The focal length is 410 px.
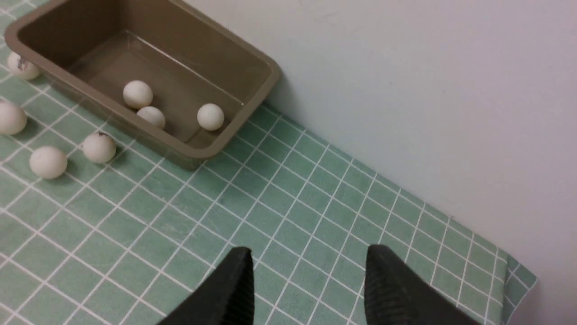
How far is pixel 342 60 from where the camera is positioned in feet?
1.916

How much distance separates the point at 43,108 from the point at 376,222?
51.6 cm

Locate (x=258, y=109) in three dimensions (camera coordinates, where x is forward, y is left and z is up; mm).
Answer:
(705, 67, 105)

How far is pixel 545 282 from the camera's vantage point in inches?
28.31

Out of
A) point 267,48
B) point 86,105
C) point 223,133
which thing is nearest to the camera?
point 223,133

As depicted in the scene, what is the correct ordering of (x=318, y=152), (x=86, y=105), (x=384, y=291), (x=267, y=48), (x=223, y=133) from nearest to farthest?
(x=384, y=291) < (x=223, y=133) < (x=86, y=105) < (x=267, y=48) < (x=318, y=152)

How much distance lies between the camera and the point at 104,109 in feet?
1.727

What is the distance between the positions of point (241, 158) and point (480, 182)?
369mm

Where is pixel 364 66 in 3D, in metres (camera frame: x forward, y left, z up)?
(0.576, -0.094, 0.146)

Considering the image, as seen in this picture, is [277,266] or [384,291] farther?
[277,266]

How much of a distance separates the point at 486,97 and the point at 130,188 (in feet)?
1.584

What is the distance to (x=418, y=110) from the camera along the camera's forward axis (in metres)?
0.587

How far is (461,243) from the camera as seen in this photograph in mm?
685

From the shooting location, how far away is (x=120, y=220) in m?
0.520

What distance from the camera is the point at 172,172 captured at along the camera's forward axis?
583 millimetres

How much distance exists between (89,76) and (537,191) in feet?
2.248

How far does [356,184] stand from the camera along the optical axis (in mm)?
683

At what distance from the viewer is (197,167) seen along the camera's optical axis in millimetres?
583

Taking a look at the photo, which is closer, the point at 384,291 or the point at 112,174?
the point at 384,291

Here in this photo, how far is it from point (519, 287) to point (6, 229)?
2.476 ft

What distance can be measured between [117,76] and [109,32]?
7.7 centimetres

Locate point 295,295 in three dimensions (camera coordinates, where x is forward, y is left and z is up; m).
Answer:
(0.541, 0.003, -0.166)
